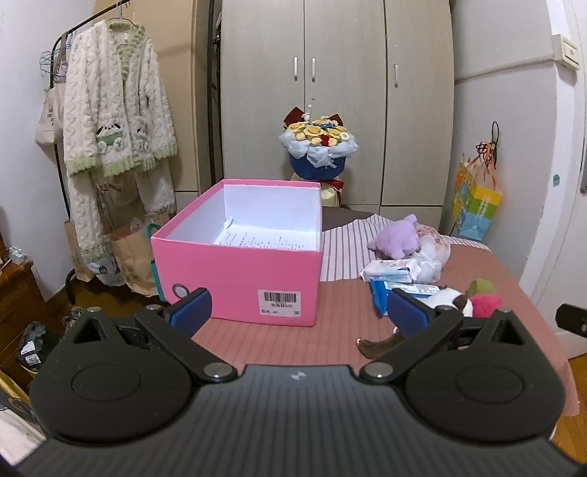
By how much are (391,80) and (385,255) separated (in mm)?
907

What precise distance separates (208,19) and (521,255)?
171.9cm

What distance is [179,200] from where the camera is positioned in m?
1.326

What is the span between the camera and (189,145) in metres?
1.219

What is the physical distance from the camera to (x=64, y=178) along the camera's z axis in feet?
3.483

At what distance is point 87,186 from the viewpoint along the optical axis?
0.787 meters

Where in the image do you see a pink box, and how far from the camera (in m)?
(235, 273), 0.301 m

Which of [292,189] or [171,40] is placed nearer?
[292,189]

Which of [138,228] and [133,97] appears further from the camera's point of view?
[138,228]

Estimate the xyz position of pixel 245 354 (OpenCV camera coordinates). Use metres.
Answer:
(-0.057, 0.145, 0.283)

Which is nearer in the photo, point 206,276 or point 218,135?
point 206,276

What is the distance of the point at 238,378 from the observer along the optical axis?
0.194ft

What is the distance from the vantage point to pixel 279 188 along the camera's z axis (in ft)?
1.802

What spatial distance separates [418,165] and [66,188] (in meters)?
1.804

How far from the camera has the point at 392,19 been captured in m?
0.889

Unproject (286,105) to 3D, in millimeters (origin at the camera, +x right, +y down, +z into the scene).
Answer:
(-38, -495, 1056)

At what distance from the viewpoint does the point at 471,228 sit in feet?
2.702

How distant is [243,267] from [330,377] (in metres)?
0.249
